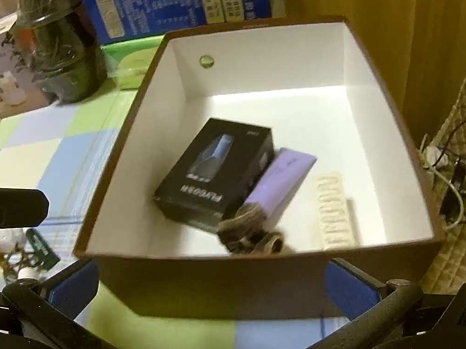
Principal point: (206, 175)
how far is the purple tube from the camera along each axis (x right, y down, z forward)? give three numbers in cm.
(8.8, -1.4, 37.3)
